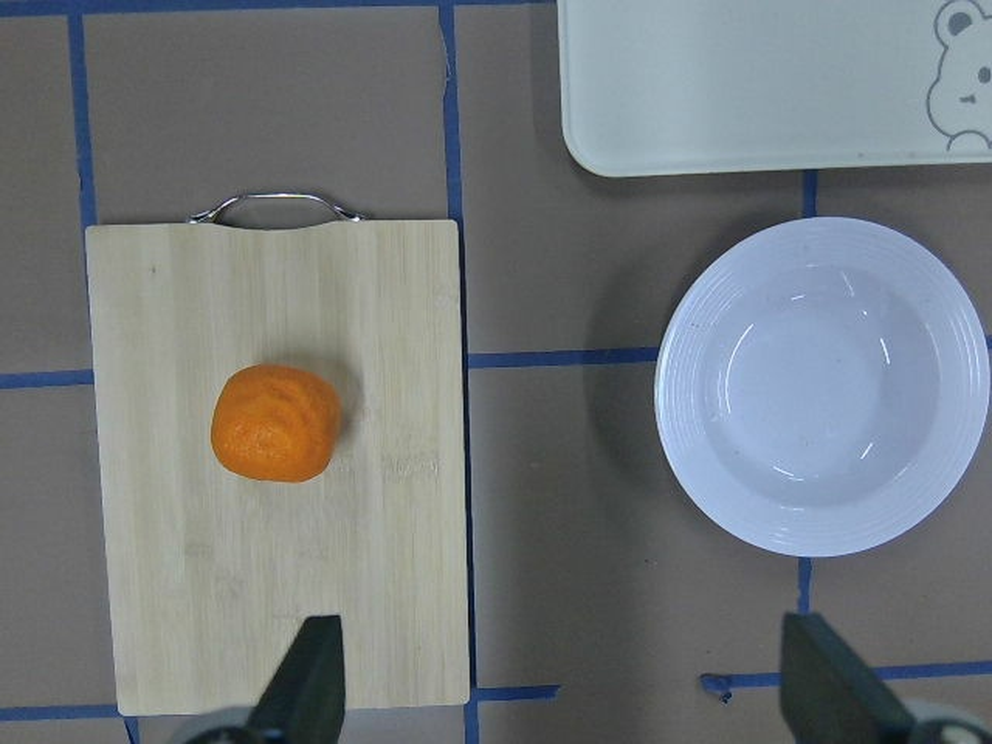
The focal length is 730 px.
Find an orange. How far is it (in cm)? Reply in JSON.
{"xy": [276, 423], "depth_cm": 42.4}
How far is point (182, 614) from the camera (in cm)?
49.8
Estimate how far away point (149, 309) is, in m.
0.482
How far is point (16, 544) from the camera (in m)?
0.502
